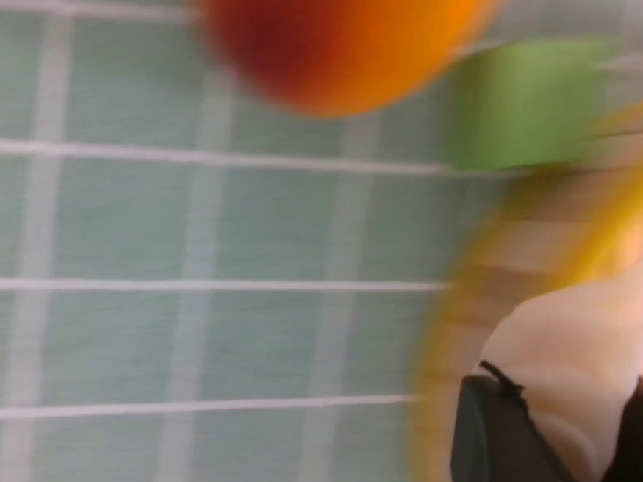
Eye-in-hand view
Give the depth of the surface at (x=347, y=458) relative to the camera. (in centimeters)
23.7 cm
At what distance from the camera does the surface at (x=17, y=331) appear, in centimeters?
19.9 cm
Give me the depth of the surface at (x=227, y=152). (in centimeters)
21.4 cm
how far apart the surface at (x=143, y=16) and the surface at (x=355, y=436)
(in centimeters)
15.7 cm
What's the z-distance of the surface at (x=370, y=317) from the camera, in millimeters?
235 mm
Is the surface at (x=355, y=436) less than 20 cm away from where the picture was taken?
no
